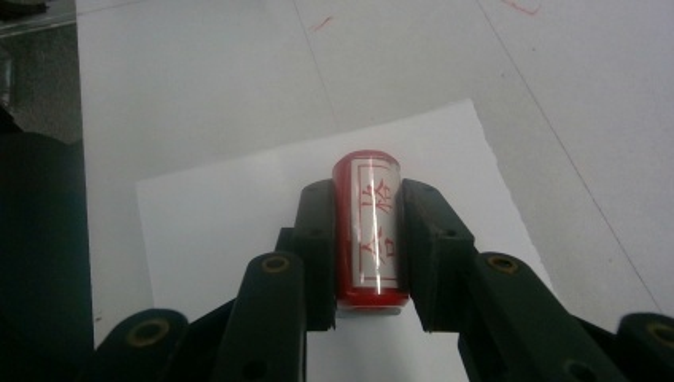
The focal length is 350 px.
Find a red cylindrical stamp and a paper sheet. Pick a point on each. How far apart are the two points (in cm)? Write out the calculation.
Red cylindrical stamp: pixel (366, 172), depth ≈ 9.5 cm
Paper sheet: pixel (216, 209), depth ≈ 13.7 cm
Difference across the image ≈ 5.7 cm
Depth difference = 13.7 - 9.5 = 4.2 cm
Total distance = √(difference across the image² + depth difference²) = √(5.7² + 4.2²) = 7.1 cm
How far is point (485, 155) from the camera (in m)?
0.148
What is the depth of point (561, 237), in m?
0.136
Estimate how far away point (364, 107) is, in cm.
15.5
